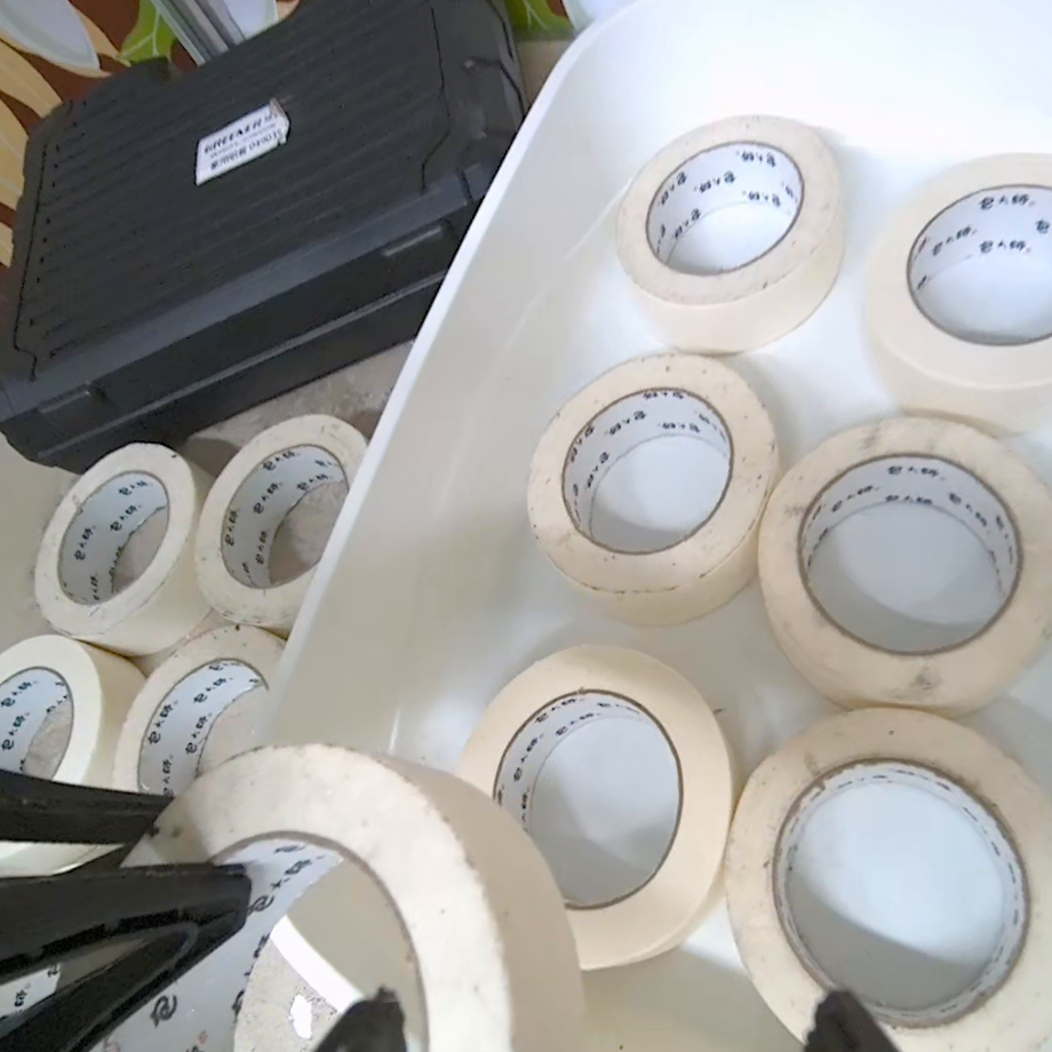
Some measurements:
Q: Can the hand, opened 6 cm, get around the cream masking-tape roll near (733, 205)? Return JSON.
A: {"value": false}
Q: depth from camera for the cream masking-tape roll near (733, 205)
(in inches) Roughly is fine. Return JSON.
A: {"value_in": 17}
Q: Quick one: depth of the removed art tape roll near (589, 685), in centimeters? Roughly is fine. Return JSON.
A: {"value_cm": 32}
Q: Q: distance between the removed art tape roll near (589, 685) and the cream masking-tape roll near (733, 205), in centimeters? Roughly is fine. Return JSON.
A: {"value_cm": 28}
